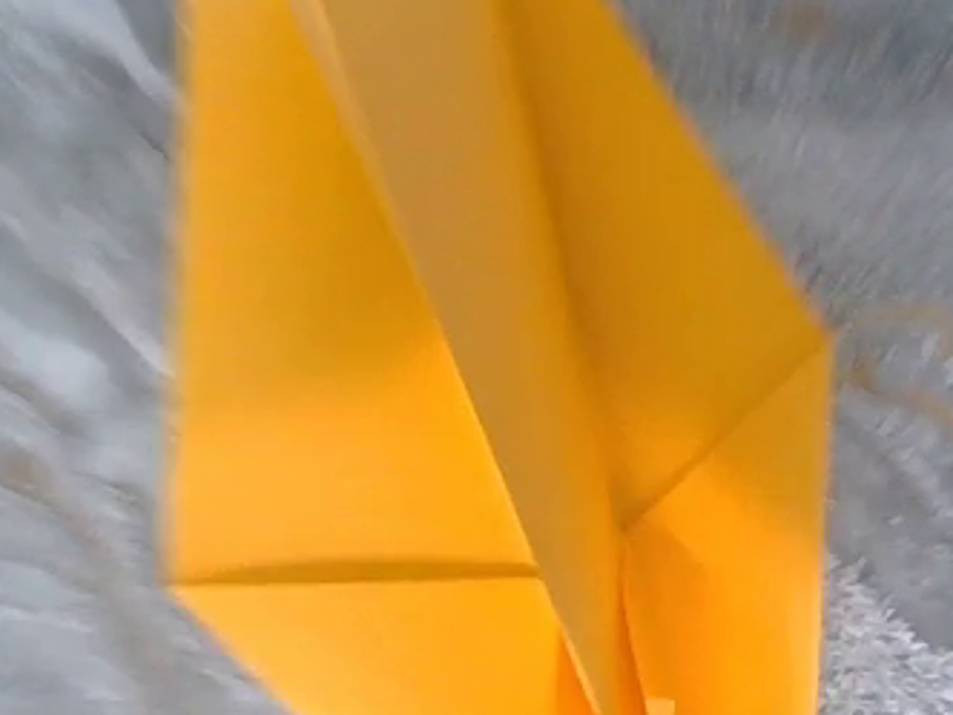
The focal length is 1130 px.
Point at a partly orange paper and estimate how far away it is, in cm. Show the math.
Pixel: (618, 578)
Edges: (179, 429), (825, 447)
Span in the image = sqrt((825 - 179)^2 + (447 - 429)^2) = 646 px
Real span ≈ 9.7 cm
Distance from the camera = focal length * real span / span in the image = 1130 * 9.7 / 646 = 17.0 cm
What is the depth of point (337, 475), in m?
0.173
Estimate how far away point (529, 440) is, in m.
0.139
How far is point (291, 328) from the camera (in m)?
0.174
